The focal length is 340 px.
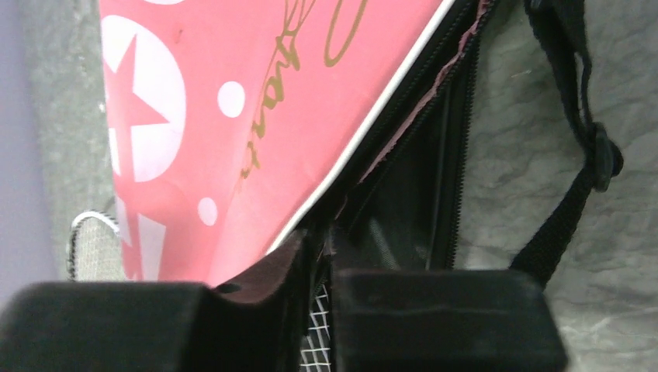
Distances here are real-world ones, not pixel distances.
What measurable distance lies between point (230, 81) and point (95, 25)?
33.1cm

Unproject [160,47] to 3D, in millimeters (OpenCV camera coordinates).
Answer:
(-92, -72, 176)

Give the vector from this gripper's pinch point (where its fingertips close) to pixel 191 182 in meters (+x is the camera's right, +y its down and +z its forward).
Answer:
(-0.074, -0.020, 0.037)

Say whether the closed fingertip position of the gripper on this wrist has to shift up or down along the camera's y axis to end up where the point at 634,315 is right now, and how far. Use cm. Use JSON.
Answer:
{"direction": "down", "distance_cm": 2.6}

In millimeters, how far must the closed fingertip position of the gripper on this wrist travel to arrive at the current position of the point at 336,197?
16

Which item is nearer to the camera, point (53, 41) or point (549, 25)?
point (549, 25)

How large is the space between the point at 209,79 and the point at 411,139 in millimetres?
105

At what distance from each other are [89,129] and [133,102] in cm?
30.4

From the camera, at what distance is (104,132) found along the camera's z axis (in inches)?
15.35

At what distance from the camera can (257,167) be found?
15.6 cm

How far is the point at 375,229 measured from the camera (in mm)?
163

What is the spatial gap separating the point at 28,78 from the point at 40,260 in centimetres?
32.1

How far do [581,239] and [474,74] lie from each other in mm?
73

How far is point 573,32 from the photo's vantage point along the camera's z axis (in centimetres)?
11.5

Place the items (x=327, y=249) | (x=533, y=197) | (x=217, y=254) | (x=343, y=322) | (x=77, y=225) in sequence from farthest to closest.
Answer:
(x=77, y=225), (x=217, y=254), (x=533, y=197), (x=327, y=249), (x=343, y=322)

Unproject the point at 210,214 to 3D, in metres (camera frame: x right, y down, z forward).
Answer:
(-0.068, 0.016, 0.185)

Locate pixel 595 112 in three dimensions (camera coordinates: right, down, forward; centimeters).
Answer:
(9.0, -2.5, 11.5)

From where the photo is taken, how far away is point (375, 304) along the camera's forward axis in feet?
0.10

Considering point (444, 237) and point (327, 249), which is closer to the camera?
point (327, 249)

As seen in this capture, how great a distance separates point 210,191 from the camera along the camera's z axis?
18.3cm

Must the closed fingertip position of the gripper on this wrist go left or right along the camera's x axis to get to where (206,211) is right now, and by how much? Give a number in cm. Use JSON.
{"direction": "left", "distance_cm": 6.5}

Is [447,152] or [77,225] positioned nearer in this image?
[447,152]

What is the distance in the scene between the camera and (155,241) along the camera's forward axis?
0.662 ft

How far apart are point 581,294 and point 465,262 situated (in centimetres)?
4.2

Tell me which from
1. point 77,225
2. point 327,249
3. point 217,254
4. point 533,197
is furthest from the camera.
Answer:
point 77,225

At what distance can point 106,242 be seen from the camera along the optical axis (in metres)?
0.41

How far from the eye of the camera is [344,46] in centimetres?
12.7
